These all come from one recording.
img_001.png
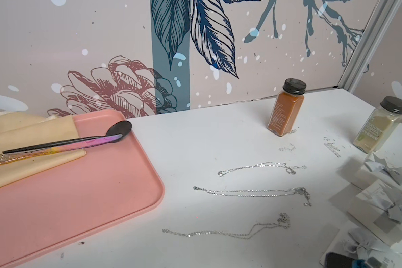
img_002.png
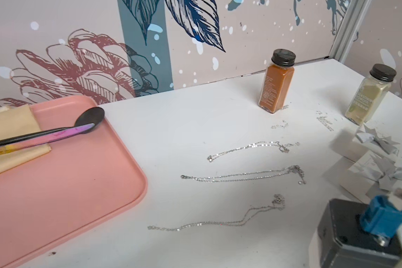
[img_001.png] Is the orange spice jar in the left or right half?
Right.

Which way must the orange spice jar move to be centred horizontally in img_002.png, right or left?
Left.

